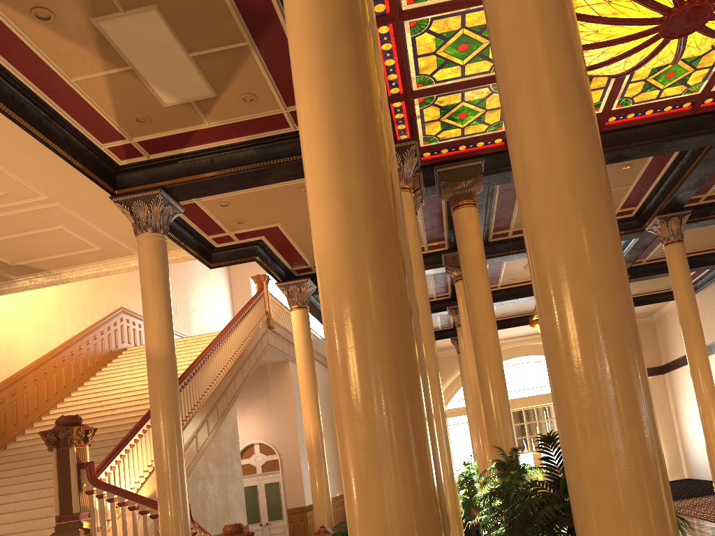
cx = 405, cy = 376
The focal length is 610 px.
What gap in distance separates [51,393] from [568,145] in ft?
44.6

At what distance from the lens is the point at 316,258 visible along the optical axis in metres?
2.36

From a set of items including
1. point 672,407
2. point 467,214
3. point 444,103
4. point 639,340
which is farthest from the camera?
point 672,407

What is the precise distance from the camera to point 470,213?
807cm

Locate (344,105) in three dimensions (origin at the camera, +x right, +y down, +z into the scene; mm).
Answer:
(-248, -1041, 2337)

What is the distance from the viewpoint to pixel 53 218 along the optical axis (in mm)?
8710

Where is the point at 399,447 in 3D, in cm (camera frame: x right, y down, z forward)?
(-2, 25, 216)

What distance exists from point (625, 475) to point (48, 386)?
45.1ft

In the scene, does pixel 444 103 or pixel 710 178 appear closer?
pixel 444 103

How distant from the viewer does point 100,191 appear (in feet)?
26.9

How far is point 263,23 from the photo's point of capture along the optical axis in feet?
18.1

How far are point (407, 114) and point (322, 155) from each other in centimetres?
540

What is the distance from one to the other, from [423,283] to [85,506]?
4.87 meters

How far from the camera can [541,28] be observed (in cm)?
230

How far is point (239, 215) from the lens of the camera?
30.4 ft

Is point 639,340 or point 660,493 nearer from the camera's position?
point 660,493

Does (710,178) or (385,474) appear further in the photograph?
(710,178)

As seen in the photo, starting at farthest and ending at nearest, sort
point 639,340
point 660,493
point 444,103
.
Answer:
point 444,103 → point 639,340 → point 660,493

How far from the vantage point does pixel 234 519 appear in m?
12.2

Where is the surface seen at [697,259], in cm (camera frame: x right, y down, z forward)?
(742, -297, 1552)

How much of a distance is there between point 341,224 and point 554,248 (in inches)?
31.3

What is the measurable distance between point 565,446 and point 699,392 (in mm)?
9841

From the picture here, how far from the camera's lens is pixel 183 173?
7469 millimetres
